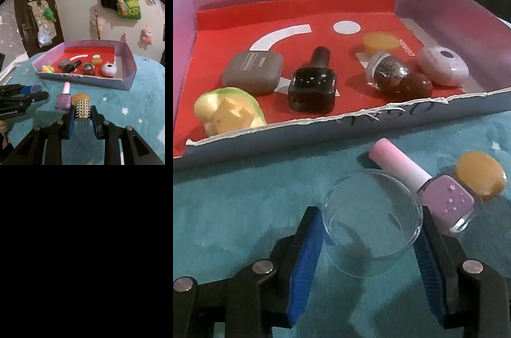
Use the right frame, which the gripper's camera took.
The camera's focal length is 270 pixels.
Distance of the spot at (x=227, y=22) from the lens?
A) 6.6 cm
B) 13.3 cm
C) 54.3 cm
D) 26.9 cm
D
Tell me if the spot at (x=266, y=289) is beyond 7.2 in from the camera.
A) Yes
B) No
B
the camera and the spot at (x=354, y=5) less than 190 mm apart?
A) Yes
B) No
B
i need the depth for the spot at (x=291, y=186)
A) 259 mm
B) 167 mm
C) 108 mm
B
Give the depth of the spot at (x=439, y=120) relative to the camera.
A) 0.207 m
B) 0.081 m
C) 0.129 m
A
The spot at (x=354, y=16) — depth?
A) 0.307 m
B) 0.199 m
A
